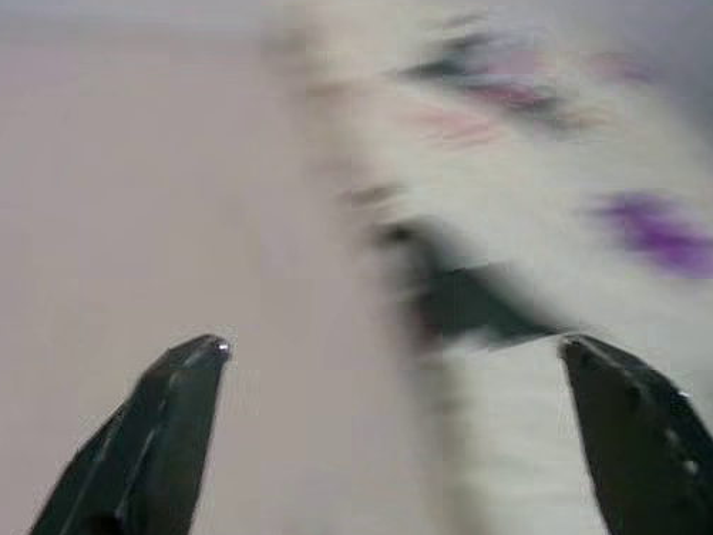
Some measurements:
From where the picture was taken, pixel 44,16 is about 82.1 centimetres away.
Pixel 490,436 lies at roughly 33.7 centimetres from the camera.
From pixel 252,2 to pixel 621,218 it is 58.7 centimetres.
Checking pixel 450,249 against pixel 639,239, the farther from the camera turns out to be pixel 639,239.
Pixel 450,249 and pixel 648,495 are 37.7 centimetres apart.
